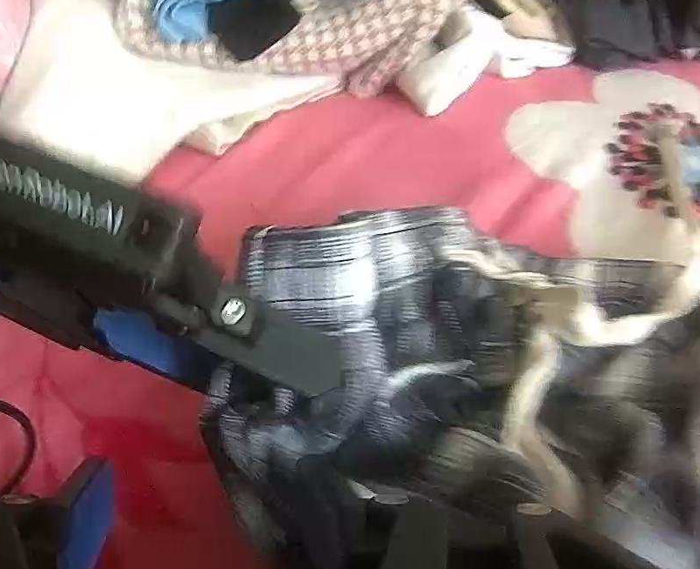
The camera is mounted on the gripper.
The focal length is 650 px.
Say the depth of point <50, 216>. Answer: 12 centimeters
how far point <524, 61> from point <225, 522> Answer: 40 centimeters
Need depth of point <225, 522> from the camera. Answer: 23 centimeters
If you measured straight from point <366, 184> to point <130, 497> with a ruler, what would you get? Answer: 22 centimeters
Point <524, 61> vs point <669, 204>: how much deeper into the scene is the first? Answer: 13 centimeters
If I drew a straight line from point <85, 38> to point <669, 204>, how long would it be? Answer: 38 centimeters
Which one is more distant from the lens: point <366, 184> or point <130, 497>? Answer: point <366, 184>
